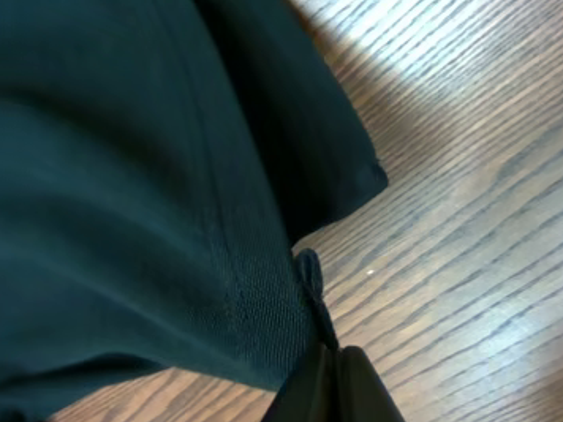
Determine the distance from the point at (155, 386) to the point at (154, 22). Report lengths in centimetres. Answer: They're about 22.8 centimetres apart.
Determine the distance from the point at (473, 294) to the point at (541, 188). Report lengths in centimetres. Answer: They're about 6.2 centimetres apart.
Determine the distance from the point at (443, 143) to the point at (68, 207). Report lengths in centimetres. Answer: They're about 20.8 centimetres apart.
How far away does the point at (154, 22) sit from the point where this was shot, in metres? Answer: 0.235 metres, roughly.
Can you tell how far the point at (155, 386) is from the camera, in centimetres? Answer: Roughly 34.5 centimetres from the viewpoint.
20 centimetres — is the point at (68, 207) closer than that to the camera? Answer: Nope.
